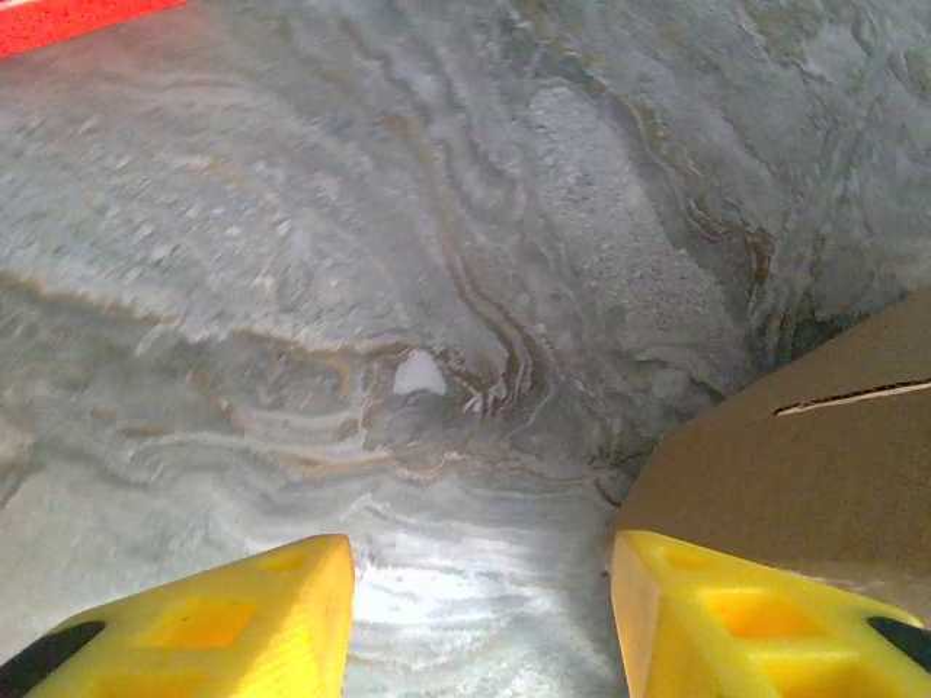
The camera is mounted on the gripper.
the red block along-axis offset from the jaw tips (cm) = 9.9
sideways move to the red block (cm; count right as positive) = -10.9
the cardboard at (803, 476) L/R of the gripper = right
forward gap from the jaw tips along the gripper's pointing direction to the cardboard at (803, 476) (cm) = 6.9
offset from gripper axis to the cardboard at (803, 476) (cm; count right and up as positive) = [9.7, -3.5]
